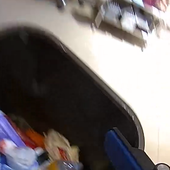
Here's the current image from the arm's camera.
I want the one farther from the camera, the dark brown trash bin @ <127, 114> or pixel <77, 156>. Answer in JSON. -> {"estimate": "pixel <77, 156>"}
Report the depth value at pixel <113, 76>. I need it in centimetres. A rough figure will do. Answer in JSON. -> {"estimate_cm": 124}
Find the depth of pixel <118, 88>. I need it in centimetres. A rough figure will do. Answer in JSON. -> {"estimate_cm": 119}
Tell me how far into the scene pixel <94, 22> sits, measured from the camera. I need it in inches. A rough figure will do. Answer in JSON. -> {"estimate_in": 60}
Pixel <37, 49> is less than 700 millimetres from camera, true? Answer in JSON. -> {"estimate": true}
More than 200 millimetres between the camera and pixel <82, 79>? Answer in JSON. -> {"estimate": true}
